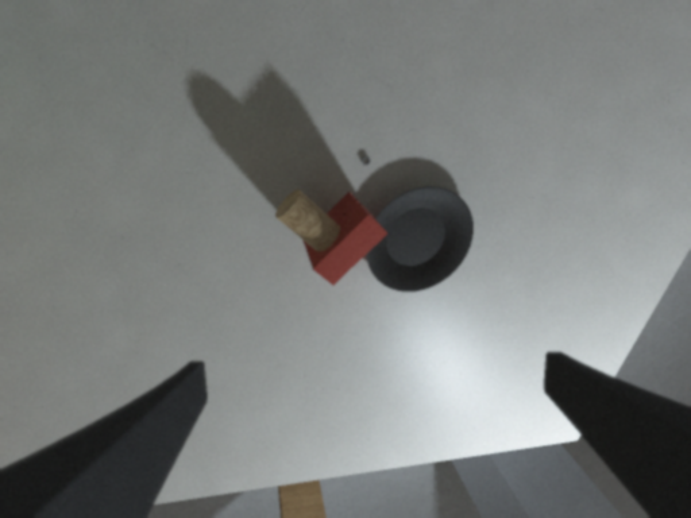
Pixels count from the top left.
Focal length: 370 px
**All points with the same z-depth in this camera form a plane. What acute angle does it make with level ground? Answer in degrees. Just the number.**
31

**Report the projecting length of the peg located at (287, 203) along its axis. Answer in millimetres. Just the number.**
59

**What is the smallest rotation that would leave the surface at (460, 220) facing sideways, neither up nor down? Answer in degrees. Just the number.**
61

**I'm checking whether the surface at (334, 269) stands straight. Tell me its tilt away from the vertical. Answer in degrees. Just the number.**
90

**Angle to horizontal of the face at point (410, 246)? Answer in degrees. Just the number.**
0

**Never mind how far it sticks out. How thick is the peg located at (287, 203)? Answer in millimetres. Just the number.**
37

